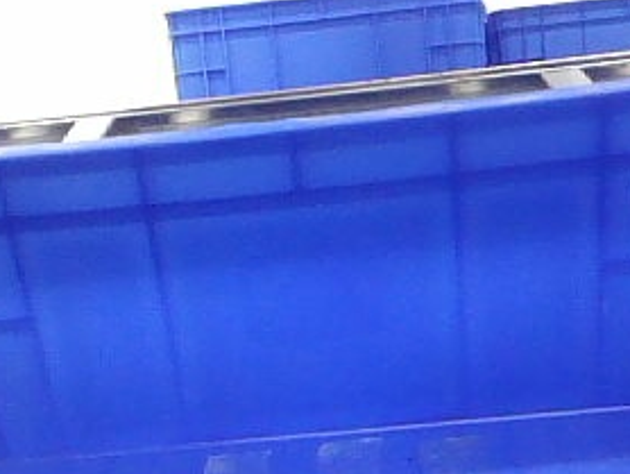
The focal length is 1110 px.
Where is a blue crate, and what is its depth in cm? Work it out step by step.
Pixel: (399, 28)
Endpoints: (172, 57), (482, 21)
Span in pixels = √((482 − 172)² + (57 − 21)²) = 312 px
Real span ≈ 40.2 cm
Distance from the camera = focal length × real span / span in pixels = 1110 × 40.2 / 312 = 143.0 cm
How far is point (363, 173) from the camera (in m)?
0.486
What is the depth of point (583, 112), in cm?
47.4
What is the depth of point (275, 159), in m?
0.485
